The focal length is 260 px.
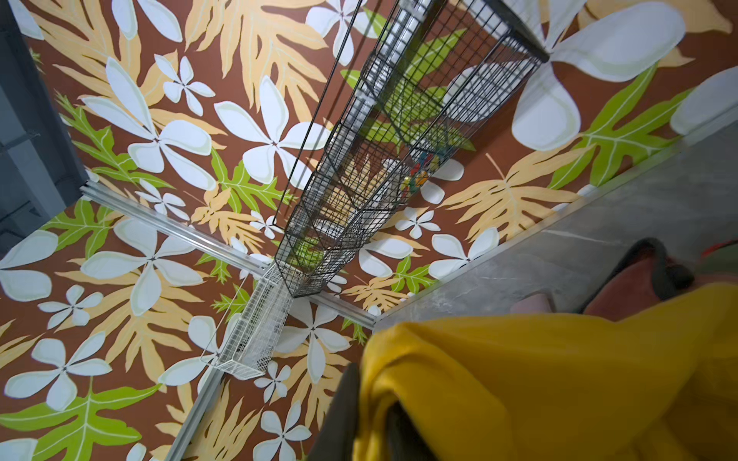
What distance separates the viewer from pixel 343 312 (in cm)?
93.6

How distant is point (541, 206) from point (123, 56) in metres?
0.776

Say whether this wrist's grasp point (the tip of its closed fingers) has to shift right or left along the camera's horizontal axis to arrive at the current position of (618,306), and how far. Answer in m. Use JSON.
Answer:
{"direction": "right", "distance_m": 0.227}

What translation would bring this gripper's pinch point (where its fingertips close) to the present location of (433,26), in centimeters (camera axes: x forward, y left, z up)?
(23.3, -8.4, 29.2)

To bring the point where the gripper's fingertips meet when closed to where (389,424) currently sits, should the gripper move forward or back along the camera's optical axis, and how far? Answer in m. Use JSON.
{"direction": "back", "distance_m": 0.028}

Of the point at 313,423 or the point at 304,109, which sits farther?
the point at 313,423

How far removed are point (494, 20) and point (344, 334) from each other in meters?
0.871

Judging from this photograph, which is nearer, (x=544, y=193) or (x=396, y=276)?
(x=544, y=193)

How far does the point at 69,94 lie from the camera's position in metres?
0.515

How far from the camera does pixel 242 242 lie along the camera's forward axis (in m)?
0.794

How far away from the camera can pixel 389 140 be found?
1.478 feet

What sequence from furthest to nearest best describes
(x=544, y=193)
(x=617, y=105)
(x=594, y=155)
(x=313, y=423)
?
1. (x=313, y=423)
2. (x=544, y=193)
3. (x=594, y=155)
4. (x=617, y=105)

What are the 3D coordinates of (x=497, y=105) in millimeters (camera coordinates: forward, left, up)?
(381, -190, 172)

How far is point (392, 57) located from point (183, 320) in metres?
0.780

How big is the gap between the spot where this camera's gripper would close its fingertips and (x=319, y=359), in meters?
0.827

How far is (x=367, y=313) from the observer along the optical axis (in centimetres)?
96.0

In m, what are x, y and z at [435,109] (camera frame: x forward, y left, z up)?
(0.401, -0.104, 0.175)

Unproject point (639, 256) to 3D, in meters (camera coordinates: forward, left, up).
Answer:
(0.250, -0.263, -0.024)

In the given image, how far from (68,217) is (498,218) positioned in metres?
1.079

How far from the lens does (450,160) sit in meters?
0.463

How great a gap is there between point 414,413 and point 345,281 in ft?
2.561

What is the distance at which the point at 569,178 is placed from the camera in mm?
438

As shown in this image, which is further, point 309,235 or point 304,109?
point 309,235

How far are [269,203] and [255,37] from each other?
33.6 centimetres

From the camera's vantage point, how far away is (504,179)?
1.530ft

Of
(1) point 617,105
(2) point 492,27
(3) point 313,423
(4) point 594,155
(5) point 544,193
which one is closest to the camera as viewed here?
(2) point 492,27

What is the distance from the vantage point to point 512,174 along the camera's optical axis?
45.6 centimetres
